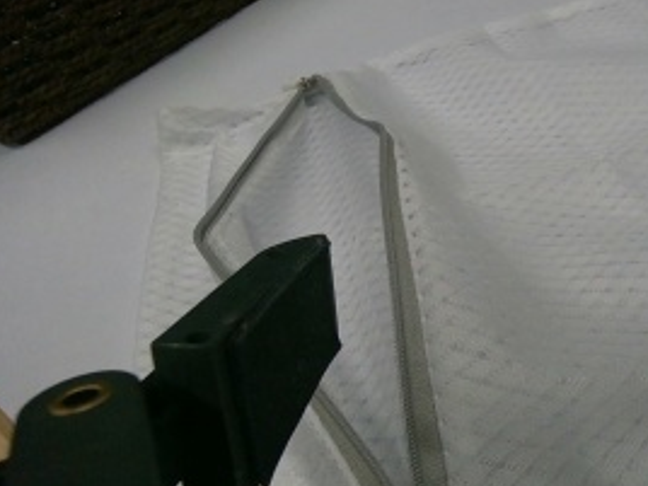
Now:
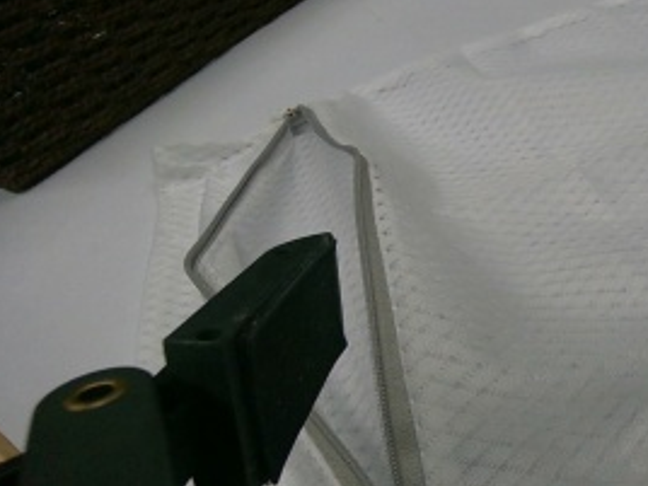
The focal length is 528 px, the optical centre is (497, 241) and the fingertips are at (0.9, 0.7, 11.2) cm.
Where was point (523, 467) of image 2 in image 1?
[550, 472]
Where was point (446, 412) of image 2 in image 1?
[472, 410]
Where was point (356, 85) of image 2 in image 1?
[374, 58]
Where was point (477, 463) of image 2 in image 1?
[502, 465]
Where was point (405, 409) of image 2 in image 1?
[428, 405]
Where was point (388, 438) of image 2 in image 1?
[409, 434]
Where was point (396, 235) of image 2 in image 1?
[422, 219]
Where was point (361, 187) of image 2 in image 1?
[386, 165]
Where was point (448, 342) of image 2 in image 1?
[476, 336]
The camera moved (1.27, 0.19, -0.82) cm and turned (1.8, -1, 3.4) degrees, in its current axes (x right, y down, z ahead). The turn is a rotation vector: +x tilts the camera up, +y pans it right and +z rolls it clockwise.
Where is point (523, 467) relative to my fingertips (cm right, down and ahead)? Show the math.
Match in image 1: (550, 472)
Lens distortion: small
Without the rotation = (550, 472) rotated by (-1.8, 1, -3.4) degrees = (574, 489)
Disparity in x = 574 - 523 = 51 px
Pixels from centre = 574 - 497 = 77 px
Depth = (focal length * move right - pixels from centre * move ahead) / disparity = (528 * 1.27 - 77 * (-0.82)) / 51 = (670.56 - (-63.14)) / 51 = 733.7 / 51 = 14.4 cm
Right of the camera = (x - centre x) * depth / focal length = (523 - 497) * 14.4 / 528 = 0.7 cm
Down from the camera = (y - centre y) * depth / focal length = (467 - 241) * 14.4 / 528 = 6.2 cm
From the fingertips = (right, down, depth) - fingertips = (0.7, 6.2, 14.4) - (0.9, 0.7, 11.2) = (-0.2, 5.5, 3.2) cm
Would closing now pinch that exact spot? no
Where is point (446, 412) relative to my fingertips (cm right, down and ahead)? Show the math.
Match in image 1: (472, 410)
Lens distortion: small
Without the rotation = (472, 410) rotated by (-1.8, 1, -3.4) degrees = (492, 429)
Disparity in x = 492 - 446 = 46 px
Pixels from centre = 492 - 497 = -5 px
Depth = (focal length * move right - pixels from centre * move ahead) / disparity = (528 * 1.27 - (-5) * (-0.82)) / 46 = (670.56 - 4.1) / 46 = 666.46 / 46 = 14.5 cm
Right of the camera = (x - centre x) * depth / focal length = (446 - 497) * 14.5 / 528 = -1.4 cm
Down from the camera = (y - centre y) * depth / focal length = (412 - 241) * 14.5 / 528 = 4.7 cm
From the fingertips = (right, down, depth) - fingertips = (-1.4, 4.7, 14.5) - (0.9, 0.7, 11.2) = (-2.3, 4.0, 3.3) cm
Would closing now pinch that exact spot? no
